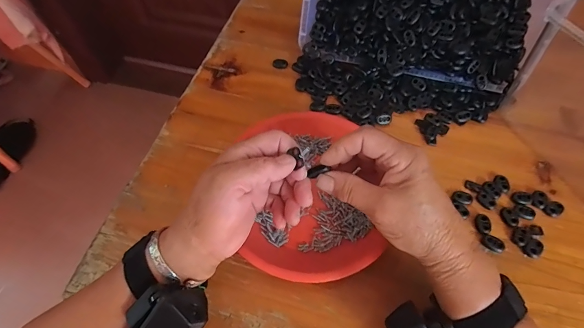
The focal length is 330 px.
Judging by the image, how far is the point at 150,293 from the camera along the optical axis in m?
0.232

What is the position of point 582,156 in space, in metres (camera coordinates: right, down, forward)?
(0.356, -0.010, 0.399)

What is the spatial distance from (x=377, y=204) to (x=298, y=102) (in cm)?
23.2

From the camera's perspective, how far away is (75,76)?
4.551 feet

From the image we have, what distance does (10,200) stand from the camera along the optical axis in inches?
48.93

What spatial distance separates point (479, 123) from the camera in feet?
1.401

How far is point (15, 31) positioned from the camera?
1145 millimetres

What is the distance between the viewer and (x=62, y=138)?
4.570ft

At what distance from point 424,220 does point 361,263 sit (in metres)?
0.094

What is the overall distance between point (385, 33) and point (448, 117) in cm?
13.8

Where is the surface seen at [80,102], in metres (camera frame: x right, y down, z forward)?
(-0.935, -0.273, 1.438)

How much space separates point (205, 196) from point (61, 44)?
4.672 feet

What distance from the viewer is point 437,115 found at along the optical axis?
0.427m

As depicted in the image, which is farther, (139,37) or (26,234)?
(139,37)

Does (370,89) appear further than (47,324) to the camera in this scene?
Yes

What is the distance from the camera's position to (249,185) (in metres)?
0.244

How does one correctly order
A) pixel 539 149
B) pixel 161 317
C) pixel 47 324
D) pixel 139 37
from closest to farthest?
1. pixel 161 317
2. pixel 47 324
3. pixel 539 149
4. pixel 139 37

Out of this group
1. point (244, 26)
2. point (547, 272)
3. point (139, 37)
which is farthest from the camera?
point (139, 37)

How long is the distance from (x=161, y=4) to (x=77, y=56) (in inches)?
16.08

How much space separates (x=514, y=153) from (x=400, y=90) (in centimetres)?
15.8

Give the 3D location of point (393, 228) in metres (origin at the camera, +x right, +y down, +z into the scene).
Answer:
(0.076, 0.049, 0.245)

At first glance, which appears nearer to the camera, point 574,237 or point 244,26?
point 574,237

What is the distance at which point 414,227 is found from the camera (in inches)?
9.37
